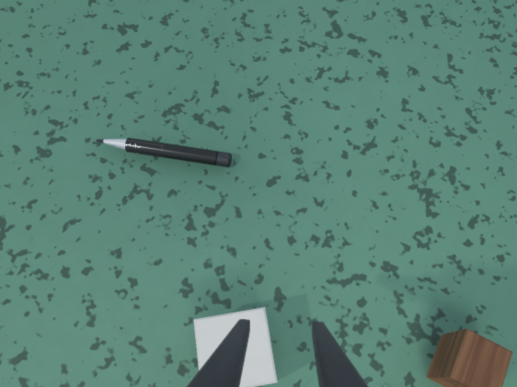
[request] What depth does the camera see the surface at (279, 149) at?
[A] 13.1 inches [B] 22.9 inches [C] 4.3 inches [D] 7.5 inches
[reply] [A]
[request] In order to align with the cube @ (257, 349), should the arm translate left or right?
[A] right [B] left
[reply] [B]
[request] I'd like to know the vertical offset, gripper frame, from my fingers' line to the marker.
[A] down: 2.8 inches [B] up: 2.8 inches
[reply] [B]
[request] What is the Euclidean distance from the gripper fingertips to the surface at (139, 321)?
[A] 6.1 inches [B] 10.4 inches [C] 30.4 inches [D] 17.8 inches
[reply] [A]
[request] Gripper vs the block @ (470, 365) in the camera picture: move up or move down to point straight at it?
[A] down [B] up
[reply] [A]
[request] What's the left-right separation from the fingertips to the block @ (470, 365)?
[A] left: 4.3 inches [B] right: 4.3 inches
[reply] [B]
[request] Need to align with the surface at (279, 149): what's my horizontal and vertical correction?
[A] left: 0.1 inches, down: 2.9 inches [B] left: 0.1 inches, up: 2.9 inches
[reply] [B]
